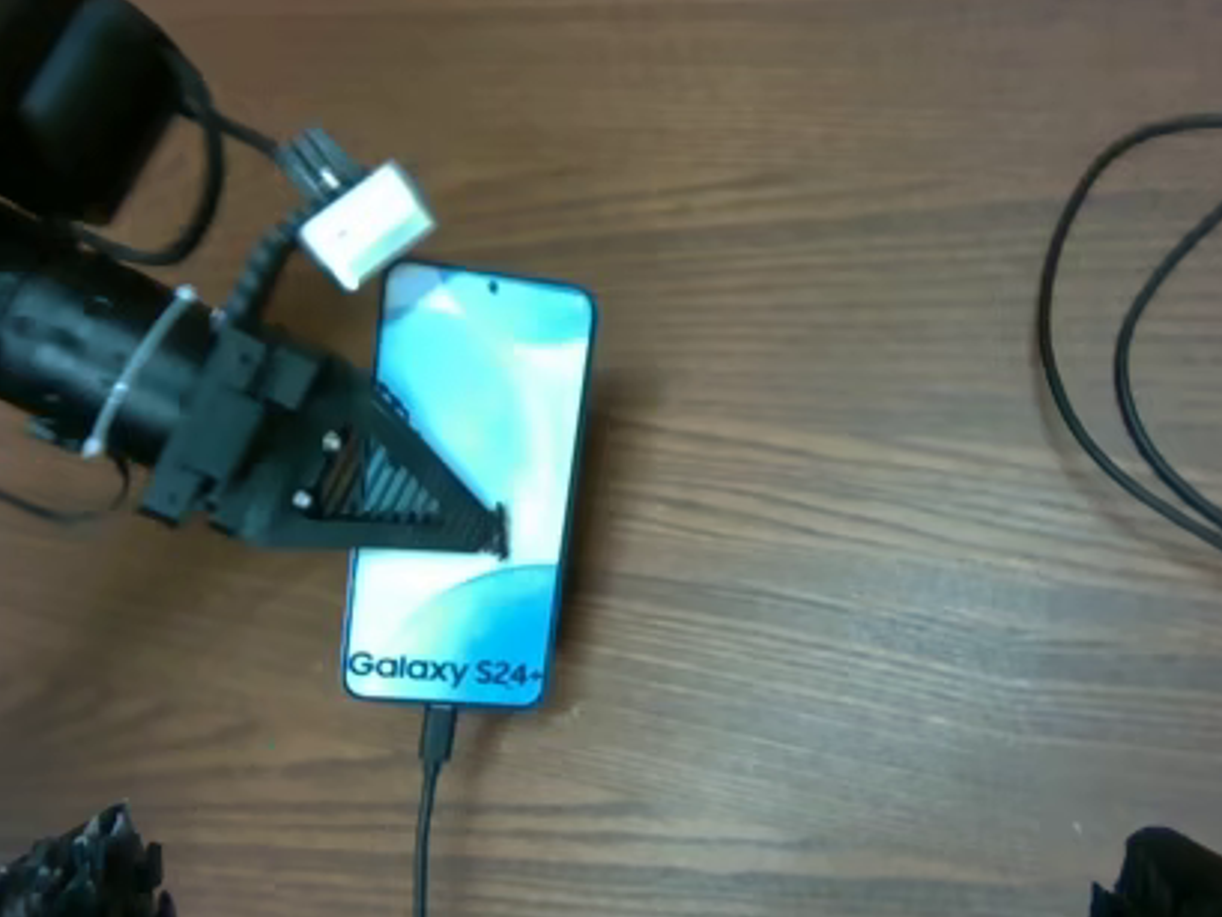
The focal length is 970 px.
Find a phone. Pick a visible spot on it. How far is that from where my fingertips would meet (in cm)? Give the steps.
Where the fingertips would meet: at (646, 874), depth ≈ 9.5 cm
Phone: at (488, 333), depth ≈ 34.5 cm
Ahead = object depth − fingertip depth = 34.5 − 9.5 = 25.0 cm
Right of the fingertips ≈ -5.7 cm
Down from the fingertips ≈ -10.1 cm
Distance = √(ahead² + right² + down²) = √(25.0² + (-5.7)² + (-10.1)²) = 27.6 cm
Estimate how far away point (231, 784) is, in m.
0.428
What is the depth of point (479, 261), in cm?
46.6
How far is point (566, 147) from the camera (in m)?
0.471
